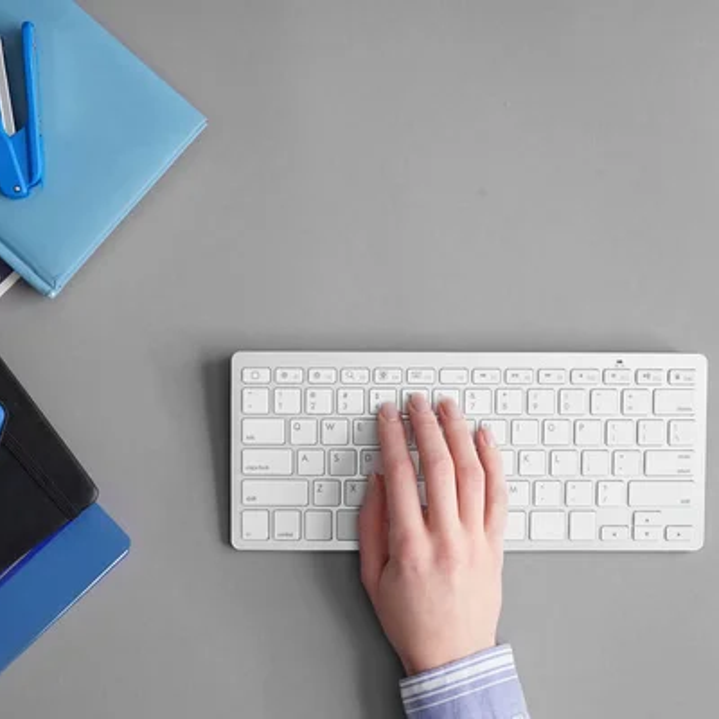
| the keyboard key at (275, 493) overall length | 3.9 centimetres |
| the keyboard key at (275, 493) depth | 84.9 centimetres |
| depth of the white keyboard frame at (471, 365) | 84.9 centimetres |
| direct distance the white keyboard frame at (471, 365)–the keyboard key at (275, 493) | 14.2 centimetres |
